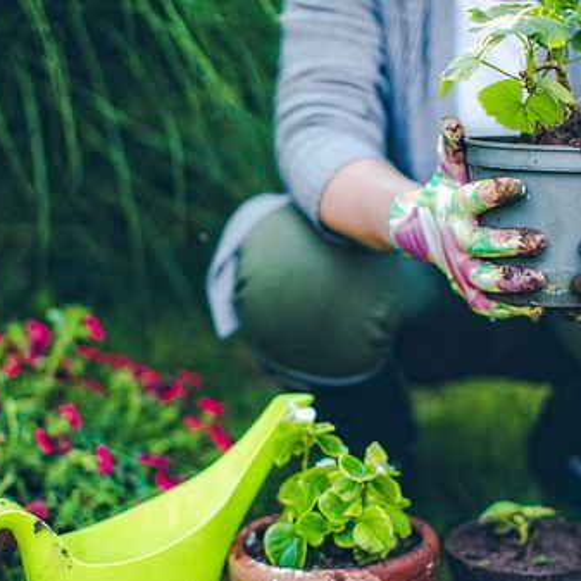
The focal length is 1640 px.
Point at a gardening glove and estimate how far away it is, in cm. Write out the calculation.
Location: (462, 235)
Endpoints: (440, 124), (531, 318)
Size in the image = √((531 - 440)² + (318 - 124)²) = 214 px
True size ≈ 17.6 cm
Depth = focal length · true size / size in the image = 1640 · 17.6 / 214 = 134.9 cm
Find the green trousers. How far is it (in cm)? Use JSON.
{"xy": [452, 342], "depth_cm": 169.6}
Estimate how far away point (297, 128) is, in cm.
161.7
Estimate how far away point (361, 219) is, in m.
1.51
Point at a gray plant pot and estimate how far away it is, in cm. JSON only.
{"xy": [561, 206], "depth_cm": 129.9}
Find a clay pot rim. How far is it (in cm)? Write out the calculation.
Location: (390, 561)
Endpoints: (231, 549), (438, 547)
Size in the image = √((438 - 231)² + (549 - 547)²) = 207 px
True size ≈ 17.6 cm
Depth = focal length · true size / size in the image = 1640 · 17.6 / 207 = 139.4 cm
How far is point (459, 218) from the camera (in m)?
1.33
